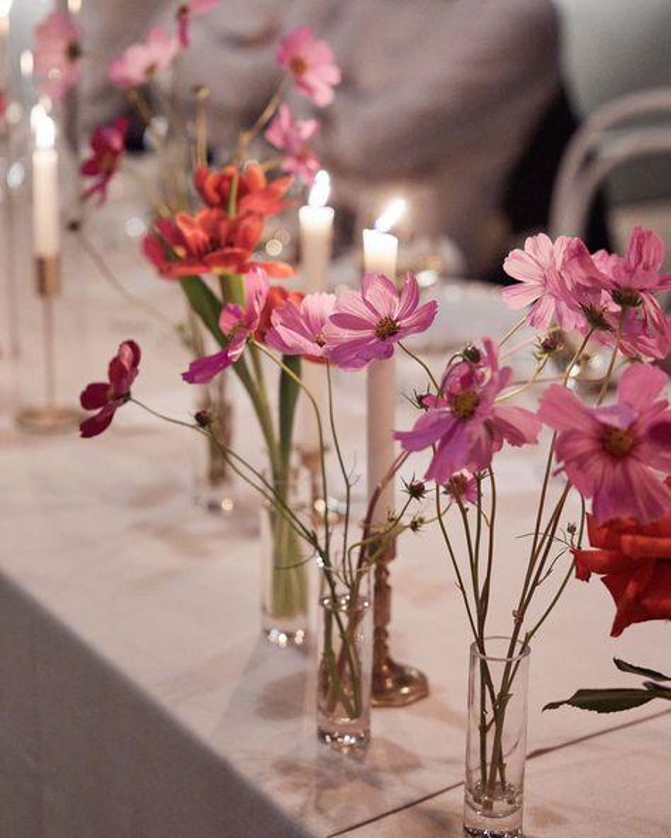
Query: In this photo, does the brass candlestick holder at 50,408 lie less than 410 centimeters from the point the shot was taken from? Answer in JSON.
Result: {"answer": true}
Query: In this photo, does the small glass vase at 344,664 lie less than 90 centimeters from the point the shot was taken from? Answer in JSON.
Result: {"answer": false}
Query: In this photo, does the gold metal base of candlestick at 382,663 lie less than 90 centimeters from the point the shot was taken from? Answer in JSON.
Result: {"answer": false}
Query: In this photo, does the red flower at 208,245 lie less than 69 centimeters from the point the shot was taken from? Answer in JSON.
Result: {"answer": false}
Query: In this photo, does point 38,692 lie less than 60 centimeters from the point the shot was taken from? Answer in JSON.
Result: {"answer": false}
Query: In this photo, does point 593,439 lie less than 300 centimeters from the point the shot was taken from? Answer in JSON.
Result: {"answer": true}
